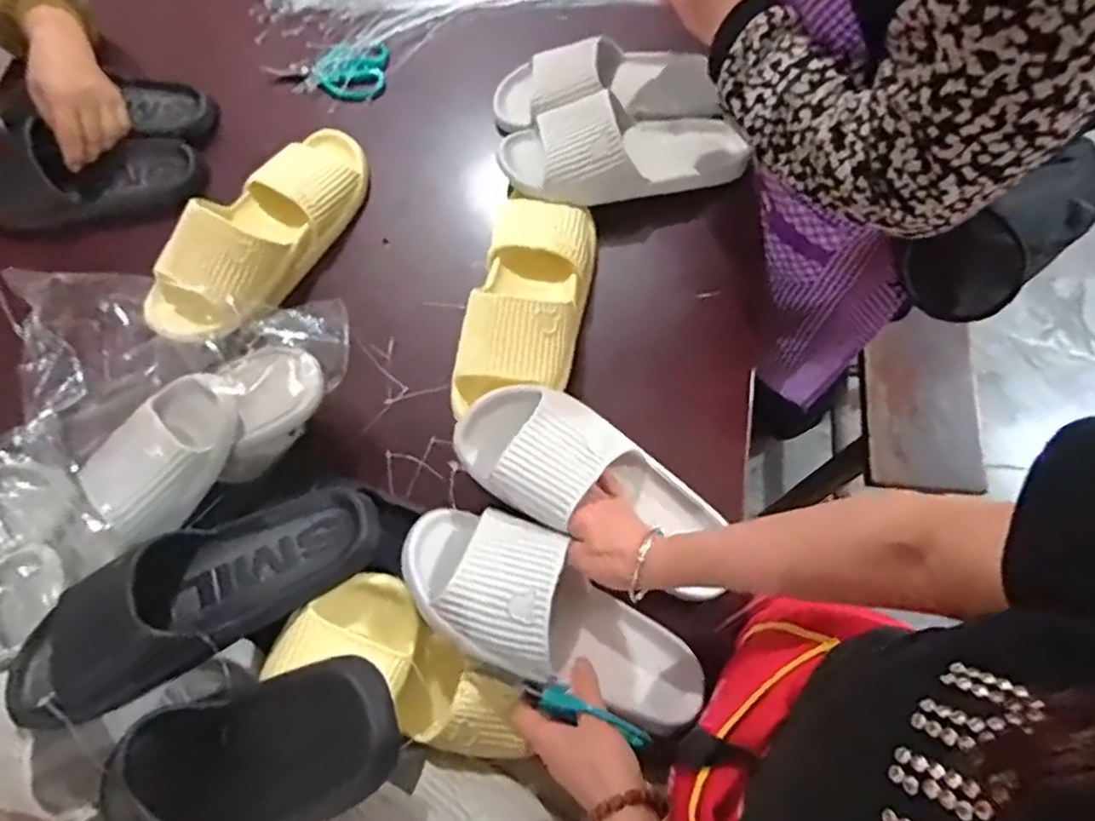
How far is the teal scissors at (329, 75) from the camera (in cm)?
80.7
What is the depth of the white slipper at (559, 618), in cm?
52.6
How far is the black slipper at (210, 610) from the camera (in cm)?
50.4
